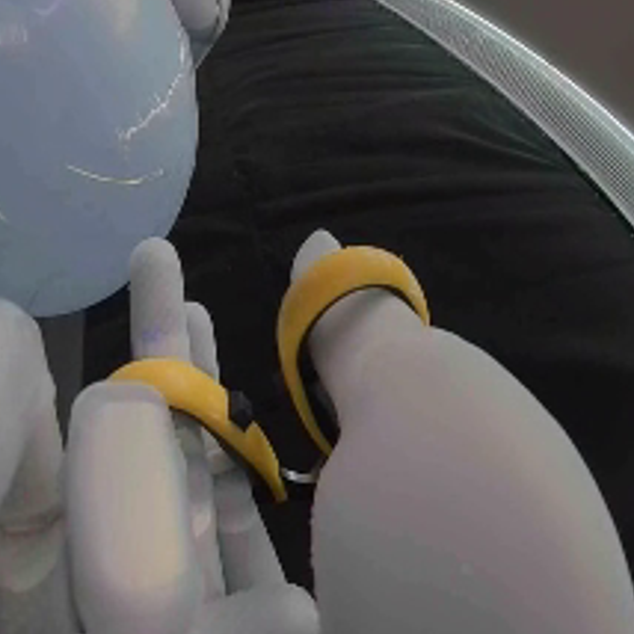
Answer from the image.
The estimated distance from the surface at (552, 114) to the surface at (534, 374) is 40.4 inches.
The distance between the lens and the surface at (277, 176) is 44.9 inches.
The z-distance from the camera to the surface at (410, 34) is 73.3 inches.
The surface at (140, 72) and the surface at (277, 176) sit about 39.7 inches from each other.
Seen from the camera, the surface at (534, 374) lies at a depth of 31.1 inches.
